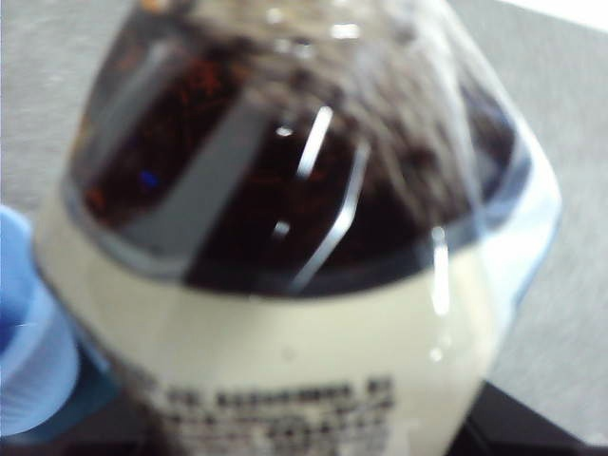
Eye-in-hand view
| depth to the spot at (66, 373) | 19.9 cm |
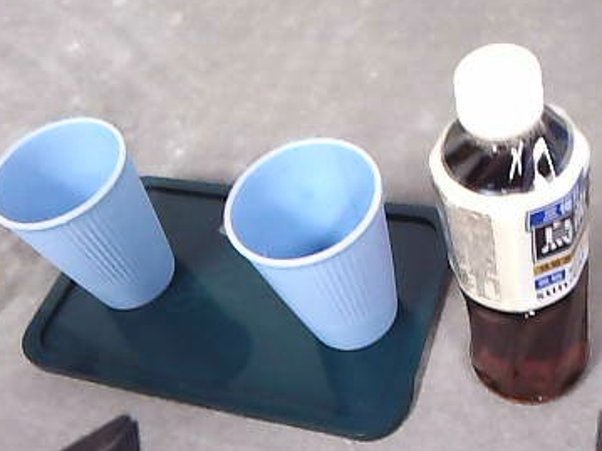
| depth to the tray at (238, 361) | 46.2 cm |
